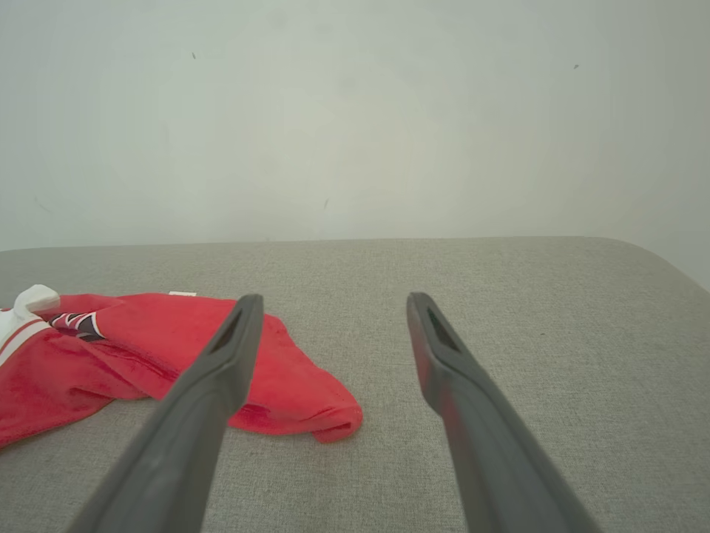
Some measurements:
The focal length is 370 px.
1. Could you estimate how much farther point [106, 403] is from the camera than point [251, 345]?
16.2 cm
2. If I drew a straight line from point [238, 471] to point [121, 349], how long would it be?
11.3 cm
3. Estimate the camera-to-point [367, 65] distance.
51.6 cm
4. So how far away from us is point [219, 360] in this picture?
8.2 cm
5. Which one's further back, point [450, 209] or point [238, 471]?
point [450, 209]
